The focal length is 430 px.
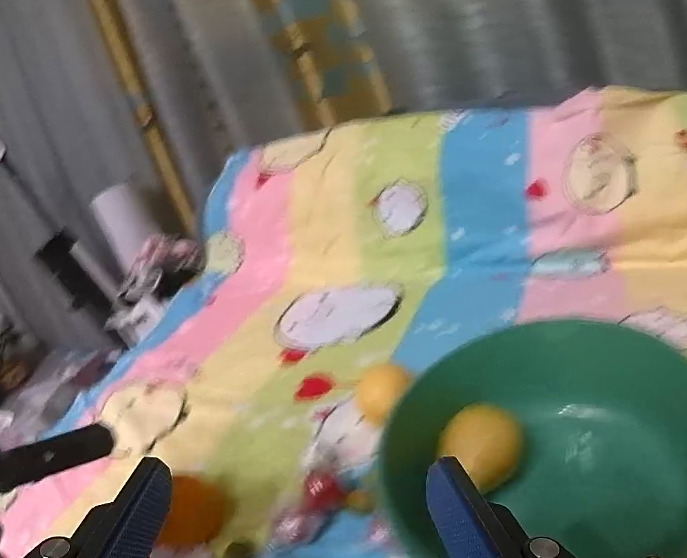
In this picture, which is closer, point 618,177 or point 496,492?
point 496,492

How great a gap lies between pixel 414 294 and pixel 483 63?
628 mm

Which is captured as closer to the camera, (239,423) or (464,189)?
(239,423)

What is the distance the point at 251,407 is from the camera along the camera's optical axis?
41.7 cm

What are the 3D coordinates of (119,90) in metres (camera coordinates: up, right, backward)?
(0.654, -0.703, -1.167)

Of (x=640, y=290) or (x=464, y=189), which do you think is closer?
(x=640, y=290)

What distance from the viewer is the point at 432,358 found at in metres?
0.405

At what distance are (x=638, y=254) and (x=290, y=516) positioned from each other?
483 millimetres

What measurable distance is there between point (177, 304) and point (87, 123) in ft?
3.408

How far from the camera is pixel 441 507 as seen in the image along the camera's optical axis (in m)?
0.097

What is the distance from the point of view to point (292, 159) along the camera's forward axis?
69.3 cm

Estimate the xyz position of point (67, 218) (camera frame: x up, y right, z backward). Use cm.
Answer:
(29.6, -112.0, -148.3)

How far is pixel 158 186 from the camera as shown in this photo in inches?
51.02

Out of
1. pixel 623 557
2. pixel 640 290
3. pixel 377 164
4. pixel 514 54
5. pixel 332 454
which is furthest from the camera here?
pixel 514 54

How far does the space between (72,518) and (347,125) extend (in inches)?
25.94

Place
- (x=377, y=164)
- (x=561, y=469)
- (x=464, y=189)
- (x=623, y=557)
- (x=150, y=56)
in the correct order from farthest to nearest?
1. (x=150, y=56)
2. (x=377, y=164)
3. (x=464, y=189)
4. (x=561, y=469)
5. (x=623, y=557)

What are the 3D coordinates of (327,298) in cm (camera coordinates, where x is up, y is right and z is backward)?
(-2.7, -2.2, -58.6)

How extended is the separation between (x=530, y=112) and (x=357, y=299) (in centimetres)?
35.3

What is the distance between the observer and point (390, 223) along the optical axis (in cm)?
60.3

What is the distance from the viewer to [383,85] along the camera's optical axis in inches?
37.89

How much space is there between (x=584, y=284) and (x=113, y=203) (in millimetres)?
1222

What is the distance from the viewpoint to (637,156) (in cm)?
41.4

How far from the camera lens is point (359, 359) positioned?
1.447 feet
